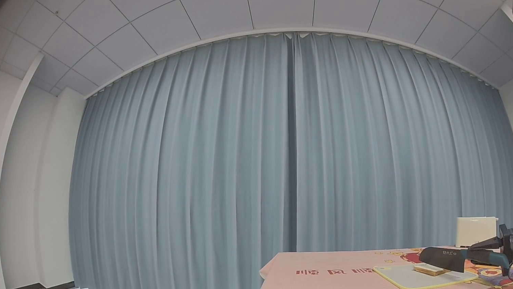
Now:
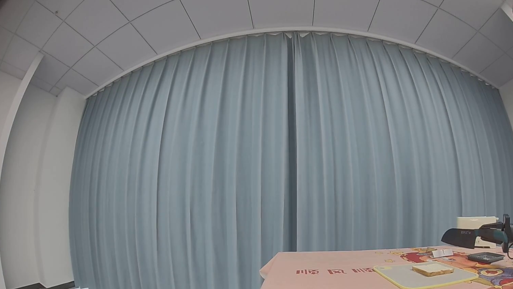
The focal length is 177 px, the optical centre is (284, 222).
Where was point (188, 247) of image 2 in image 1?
[188, 247]
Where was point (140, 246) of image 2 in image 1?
[140, 247]
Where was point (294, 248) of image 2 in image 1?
[294, 249]
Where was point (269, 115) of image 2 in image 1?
[269, 116]
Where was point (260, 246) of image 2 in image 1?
[259, 247]
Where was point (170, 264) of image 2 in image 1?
[170, 265]
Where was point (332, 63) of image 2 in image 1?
[332, 64]
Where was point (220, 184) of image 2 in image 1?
[220, 184]
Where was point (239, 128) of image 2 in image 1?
[240, 129]
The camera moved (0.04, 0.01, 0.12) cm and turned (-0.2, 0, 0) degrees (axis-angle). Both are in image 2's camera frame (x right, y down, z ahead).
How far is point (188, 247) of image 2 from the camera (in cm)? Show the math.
Same point in image 1: (188, 247)
Lens distortion: too large to triangulate
Estimated depth ≈ 134.5 cm
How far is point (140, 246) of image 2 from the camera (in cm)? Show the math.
Same point in image 1: (140, 247)
Lens distortion: too large to triangulate
Estimated depth ≈ 136.7 cm
